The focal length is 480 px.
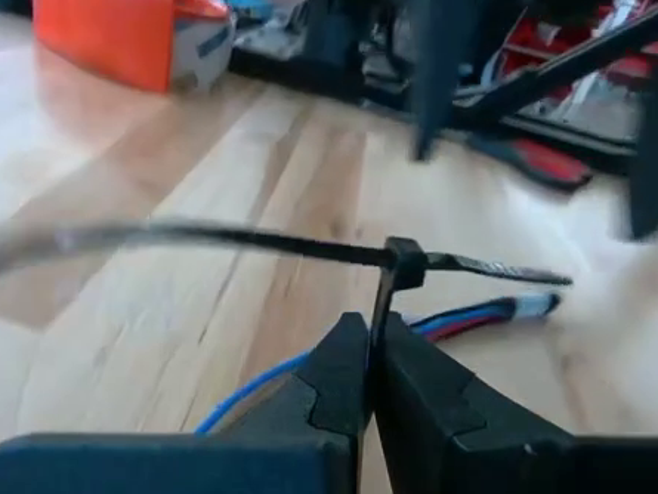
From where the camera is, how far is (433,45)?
0.326 ft

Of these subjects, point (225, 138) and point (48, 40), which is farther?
point (48, 40)

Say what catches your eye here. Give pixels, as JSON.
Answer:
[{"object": "black zip tie", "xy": [212, 237]}]

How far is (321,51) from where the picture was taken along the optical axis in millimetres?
406

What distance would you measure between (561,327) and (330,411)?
0.18m

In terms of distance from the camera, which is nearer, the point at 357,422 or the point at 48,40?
the point at 357,422

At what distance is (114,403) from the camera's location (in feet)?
0.41

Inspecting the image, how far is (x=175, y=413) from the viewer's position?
127 millimetres

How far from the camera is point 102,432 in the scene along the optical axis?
0.12 metres

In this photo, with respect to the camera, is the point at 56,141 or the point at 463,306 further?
the point at 56,141

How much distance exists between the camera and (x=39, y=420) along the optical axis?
0.379 feet

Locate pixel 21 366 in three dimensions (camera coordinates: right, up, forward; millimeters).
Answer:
(-84, -32, 127)

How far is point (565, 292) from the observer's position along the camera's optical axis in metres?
0.23

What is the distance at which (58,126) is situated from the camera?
0.25 m

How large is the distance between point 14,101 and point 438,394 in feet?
0.97

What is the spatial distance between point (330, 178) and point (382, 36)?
0.693ft

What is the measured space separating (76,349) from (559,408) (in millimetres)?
157

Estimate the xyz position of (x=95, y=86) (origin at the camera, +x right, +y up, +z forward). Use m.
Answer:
(-0.157, 0.107, 0.317)
